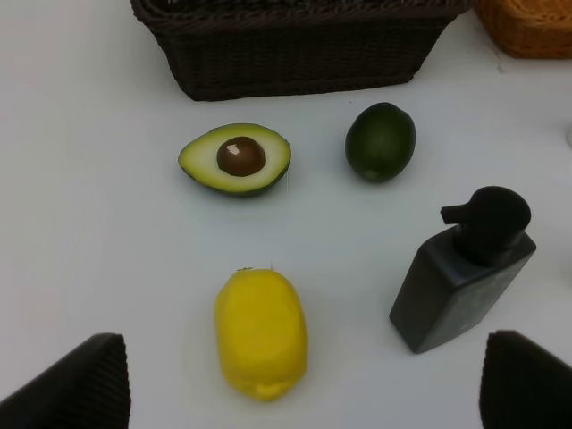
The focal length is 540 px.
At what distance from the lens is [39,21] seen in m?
0.595

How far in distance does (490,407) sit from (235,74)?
0.438 m

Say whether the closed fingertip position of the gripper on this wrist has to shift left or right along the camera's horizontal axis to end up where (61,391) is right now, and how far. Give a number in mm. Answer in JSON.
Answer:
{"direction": "left", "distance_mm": 42}

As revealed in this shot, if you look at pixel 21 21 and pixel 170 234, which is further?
pixel 21 21

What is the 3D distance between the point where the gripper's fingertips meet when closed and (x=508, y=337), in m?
0.044

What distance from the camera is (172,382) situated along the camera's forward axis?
0.371 m

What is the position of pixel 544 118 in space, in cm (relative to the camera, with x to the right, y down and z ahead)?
(25.4, -10.0, 54.8)

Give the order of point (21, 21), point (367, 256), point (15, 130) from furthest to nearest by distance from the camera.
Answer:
1. point (21, 21)
2. point (15, 130)
3. point (367, 256)

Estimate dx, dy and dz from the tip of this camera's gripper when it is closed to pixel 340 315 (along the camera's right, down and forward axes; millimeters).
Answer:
(34, 43, 284)

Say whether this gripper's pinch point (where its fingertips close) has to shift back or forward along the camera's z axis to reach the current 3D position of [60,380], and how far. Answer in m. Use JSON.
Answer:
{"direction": "back", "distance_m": 0.027}

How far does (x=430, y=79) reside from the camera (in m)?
0.574

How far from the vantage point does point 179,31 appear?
1.472 feet

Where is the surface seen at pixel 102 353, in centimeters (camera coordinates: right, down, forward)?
(-3.7, 2.7, 10.8)

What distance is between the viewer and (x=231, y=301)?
35.1cm

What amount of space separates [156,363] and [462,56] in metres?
0.453

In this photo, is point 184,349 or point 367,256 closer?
point 184,349

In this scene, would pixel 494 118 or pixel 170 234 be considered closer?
pixel 170 234

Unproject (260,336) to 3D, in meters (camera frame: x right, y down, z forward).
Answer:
(-0.019, 0.073, 0.333)

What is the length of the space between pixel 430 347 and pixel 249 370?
13.5cm

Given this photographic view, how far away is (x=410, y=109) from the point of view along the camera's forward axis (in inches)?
21.50

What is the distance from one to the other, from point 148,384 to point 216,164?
176 millimetres

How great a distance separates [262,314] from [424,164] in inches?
9.50

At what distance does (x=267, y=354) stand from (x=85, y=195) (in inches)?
9.13

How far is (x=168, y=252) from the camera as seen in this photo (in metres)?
0.433

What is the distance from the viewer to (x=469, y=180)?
1.621ft

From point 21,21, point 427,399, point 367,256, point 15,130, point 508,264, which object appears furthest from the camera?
point 21,21

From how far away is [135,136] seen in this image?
50.5 centimetres
